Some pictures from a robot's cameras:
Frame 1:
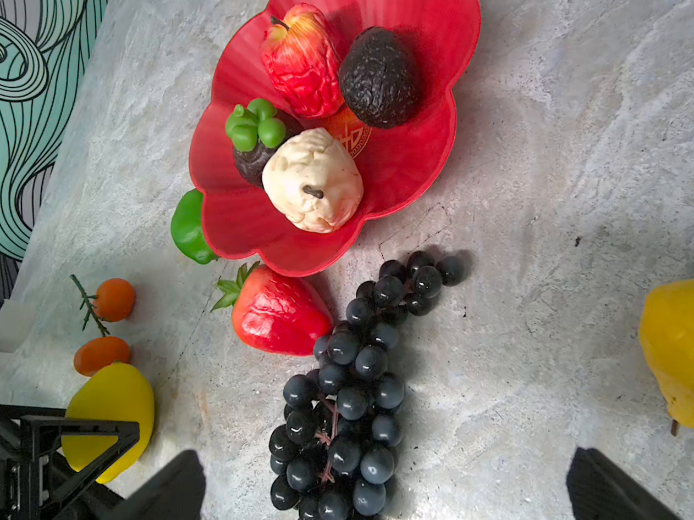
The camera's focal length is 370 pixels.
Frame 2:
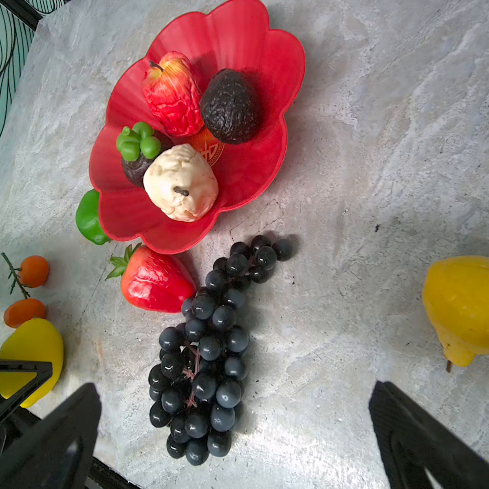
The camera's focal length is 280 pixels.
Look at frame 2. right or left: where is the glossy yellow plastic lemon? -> left
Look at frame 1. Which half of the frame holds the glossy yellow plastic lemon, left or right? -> left
